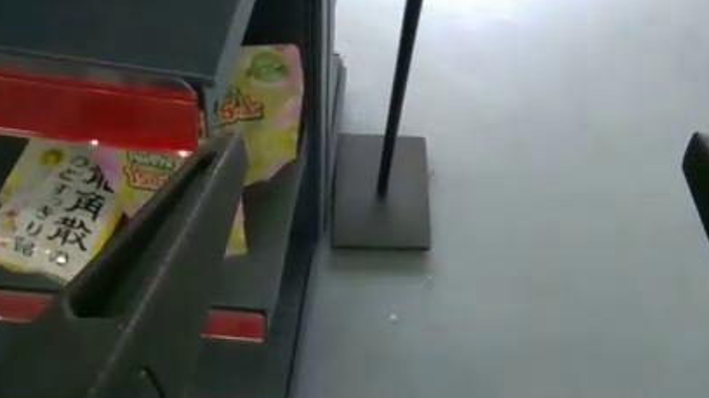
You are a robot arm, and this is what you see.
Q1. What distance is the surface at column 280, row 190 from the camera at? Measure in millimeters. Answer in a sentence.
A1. Along the camera's viewing axis, the surface at column 280, row 190 is 753mm out.

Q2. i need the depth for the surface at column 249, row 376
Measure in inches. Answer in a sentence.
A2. The distance from the camera to the surface at column 249, row 376 is 40.5in.

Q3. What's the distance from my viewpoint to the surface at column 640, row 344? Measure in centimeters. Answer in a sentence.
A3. The camera sees the surface at column 640, row 344 at a depth of 123.4cm.

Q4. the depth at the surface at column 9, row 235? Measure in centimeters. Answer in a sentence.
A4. The distance between the lens and the surface at column 9, row 235 is 68.1cm.

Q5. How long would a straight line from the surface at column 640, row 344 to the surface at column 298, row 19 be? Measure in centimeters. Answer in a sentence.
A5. The real-world distance between the surface at column 640, row 344 and the surface at column 298, row 19 is approximately 106.3cm.

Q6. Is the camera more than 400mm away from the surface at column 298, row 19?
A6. yes

